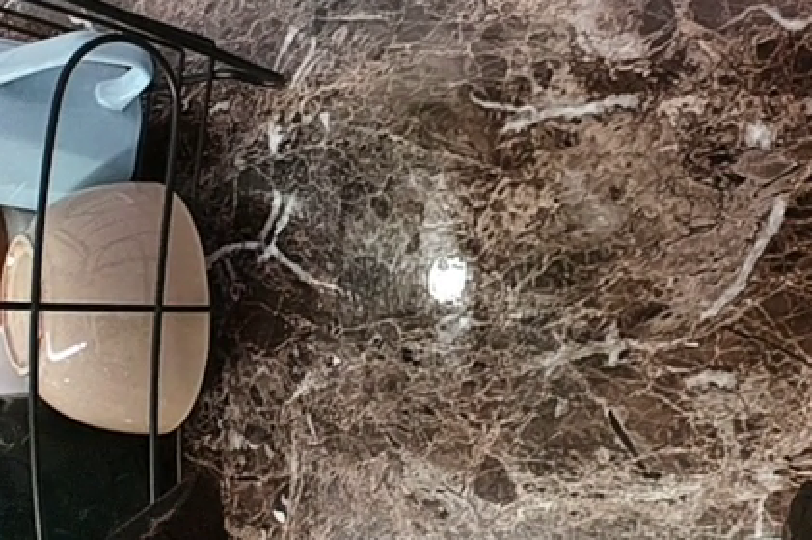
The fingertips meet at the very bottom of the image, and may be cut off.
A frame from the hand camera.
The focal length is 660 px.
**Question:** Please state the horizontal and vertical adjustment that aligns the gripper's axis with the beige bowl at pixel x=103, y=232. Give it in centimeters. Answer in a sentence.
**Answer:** Aligning the claw with the beige bowl at pixel x=103, y=232 in the gripper's own frame takes 15.9 cm left and 2.4 cm down.

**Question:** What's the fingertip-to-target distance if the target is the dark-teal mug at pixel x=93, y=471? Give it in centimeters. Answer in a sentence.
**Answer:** The dark-teal mug at pixel x=93, y=471 sits 24.5 cm from the gripper's fingertips.

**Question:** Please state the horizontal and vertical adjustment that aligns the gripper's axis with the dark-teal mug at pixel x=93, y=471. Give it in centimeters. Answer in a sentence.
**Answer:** The in-plane displacement from the gripper axis to the dark-teal mug at pixel x=93, y=471 amounts to 18.4 cm left and 12.8 cm down.

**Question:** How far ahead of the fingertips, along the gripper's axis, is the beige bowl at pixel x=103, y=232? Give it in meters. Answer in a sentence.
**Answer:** In the gripper's forward direction, the gap from the tips to the beige bowl at pixel x=103, y=232 measures 0.137 m.

